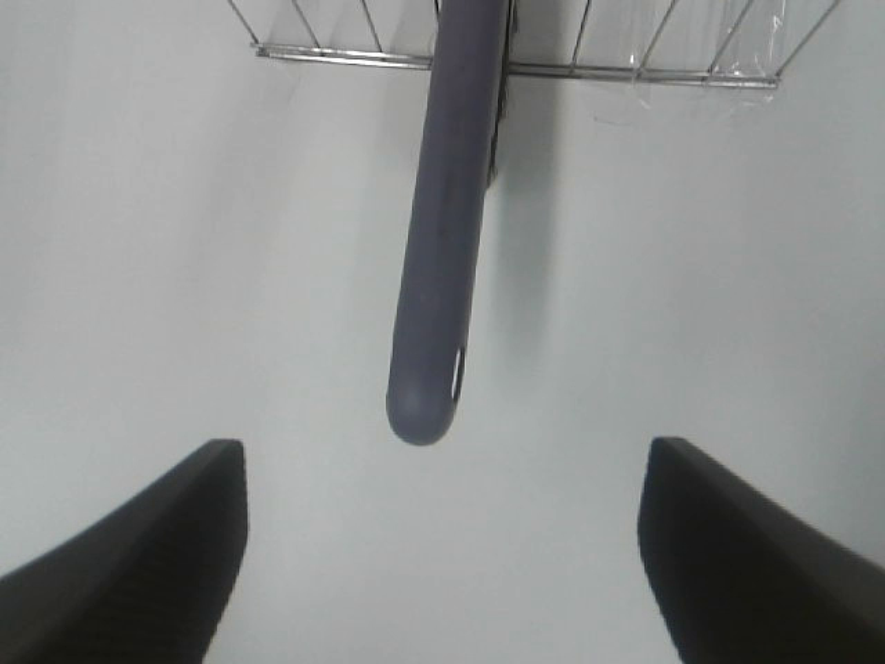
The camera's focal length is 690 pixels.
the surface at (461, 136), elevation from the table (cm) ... 12.4
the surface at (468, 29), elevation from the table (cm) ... 11.5
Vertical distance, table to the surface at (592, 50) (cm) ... 0.0
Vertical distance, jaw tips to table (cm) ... 27.2
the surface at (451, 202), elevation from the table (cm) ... 13.0
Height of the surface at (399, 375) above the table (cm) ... 13.9
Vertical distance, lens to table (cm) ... 39.3
